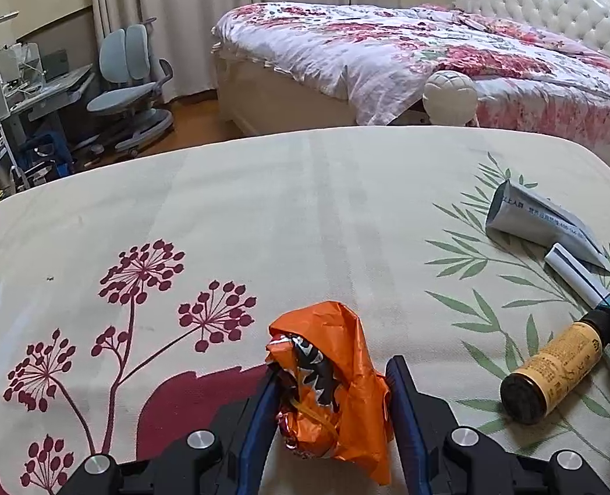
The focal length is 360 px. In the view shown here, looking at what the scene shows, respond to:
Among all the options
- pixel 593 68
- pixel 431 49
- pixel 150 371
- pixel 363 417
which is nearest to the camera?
pixel 363 417

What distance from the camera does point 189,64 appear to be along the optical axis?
2.371m

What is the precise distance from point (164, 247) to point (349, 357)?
0.154 m

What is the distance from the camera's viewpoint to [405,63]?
0.567 metres

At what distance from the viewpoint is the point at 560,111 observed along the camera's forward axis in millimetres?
679

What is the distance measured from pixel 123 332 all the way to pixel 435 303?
0.158 m

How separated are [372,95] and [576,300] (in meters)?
0.526

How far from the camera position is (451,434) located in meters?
0.068

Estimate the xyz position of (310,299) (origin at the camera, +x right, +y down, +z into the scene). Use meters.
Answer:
(0.003, 0.025, 0.172)

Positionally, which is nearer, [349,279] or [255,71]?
[349,279]

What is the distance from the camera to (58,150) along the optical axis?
57.14 inches

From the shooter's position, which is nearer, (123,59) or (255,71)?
(255,71)

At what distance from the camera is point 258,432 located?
79mm

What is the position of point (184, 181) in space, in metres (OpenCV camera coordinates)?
(-0.098, -0.055, 0.277)

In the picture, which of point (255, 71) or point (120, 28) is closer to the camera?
point (255, 71)

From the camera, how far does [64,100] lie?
1464 millimetres

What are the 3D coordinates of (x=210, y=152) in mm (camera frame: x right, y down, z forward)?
(-87, -87, 312)

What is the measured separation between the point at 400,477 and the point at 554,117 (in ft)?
2.998

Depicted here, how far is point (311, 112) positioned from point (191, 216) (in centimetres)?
68.2

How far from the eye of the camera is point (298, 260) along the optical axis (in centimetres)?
19.3

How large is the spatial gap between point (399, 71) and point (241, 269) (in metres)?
0.530

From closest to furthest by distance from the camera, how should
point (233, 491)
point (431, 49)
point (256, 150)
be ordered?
point (233, 491) → point (256, 150) → point (431, 49)

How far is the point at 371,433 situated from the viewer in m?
0.088
